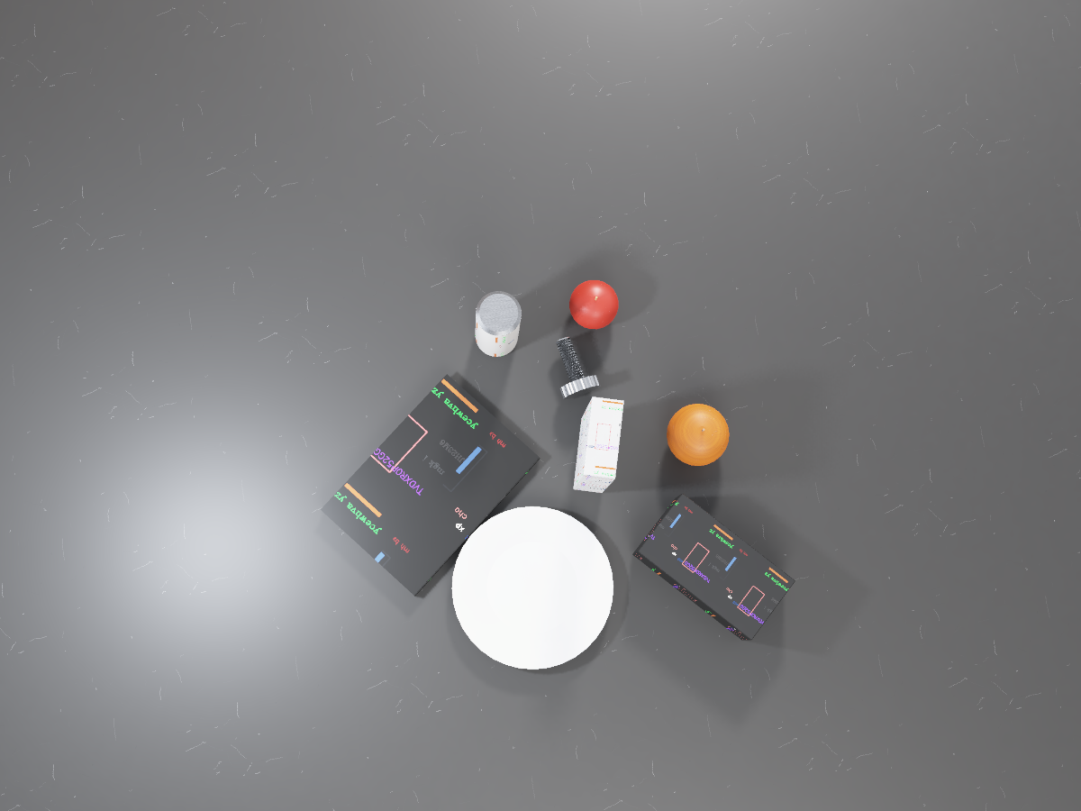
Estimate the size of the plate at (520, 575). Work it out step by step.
Physical size ≈ 19.3 cm
Edges: (475, 530), (589, 644)
Size in the image = √((589 − 475)² + (644 − 530)²) = 161 px
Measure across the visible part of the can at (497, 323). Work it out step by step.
Physical size ≈ 5.0 cm
Edges: (476, 323), (519, 323)
Size in the image = 519 − 476 = 43 px
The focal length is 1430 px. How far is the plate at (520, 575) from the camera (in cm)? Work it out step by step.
Distance from the camera = focal length × physical size ÷ size in the image = 1430 × 19.3 ÷ 161 = 171.4 cm
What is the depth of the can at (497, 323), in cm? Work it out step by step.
Distance from the camera = focal length × physical size ÷ size in the image = 1430 × 5.0 ÷ 43 = 166.3 cm
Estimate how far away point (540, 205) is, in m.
1.818
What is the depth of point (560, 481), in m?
1.763
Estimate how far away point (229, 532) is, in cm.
173.3
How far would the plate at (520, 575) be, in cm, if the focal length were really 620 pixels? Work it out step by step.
Distance from the camera = focal length × physical size ÷ size in the image = 620 × 19.3 ÷ 161 = 74.3 cm
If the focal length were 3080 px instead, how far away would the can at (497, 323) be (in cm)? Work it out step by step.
Distance from the camera = focal length × physical size ÷ size in the image = 3080 × 5.0 ÷ 43 = 358.1 cm
